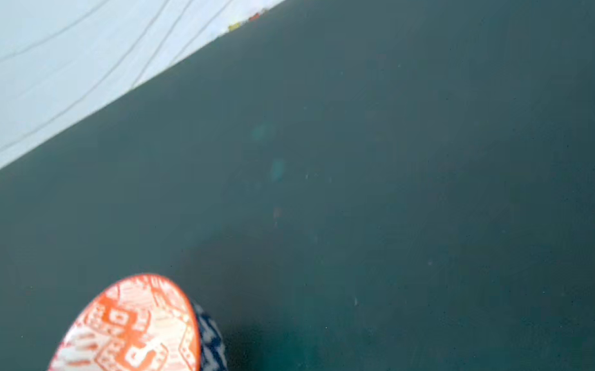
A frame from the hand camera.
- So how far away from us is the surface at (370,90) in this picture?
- Around 0.345 m
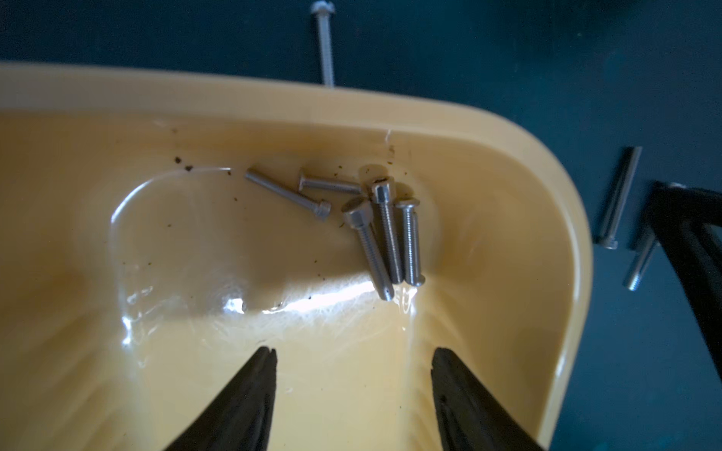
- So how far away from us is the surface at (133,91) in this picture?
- Around 0.042 m
